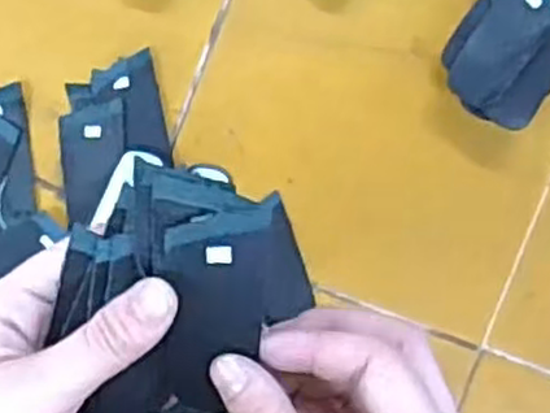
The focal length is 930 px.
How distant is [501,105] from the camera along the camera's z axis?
1.573ft

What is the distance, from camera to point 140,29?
1.558 feet

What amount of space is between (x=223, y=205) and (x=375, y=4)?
23.8 centimetres

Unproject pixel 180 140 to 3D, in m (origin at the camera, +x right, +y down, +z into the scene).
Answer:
(-0.049, -0.034, 0.485)

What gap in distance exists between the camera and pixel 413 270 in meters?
0.512

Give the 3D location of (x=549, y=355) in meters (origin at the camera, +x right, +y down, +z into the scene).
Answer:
(0.155, 0.084, 0.531)

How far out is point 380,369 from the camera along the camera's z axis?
0.293m

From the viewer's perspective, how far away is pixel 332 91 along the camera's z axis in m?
0.493

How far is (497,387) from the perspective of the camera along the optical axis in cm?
52.4

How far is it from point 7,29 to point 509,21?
25.4 cm

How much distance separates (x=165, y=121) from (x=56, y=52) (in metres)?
0.065

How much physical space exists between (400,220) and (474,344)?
82 mm

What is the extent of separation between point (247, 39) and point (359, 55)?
6.0 cm

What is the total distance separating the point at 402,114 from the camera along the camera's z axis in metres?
0.499

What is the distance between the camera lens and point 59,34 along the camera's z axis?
1.538 feet

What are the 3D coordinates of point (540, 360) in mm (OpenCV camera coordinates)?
(150, 87, 531)

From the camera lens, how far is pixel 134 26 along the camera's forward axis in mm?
474
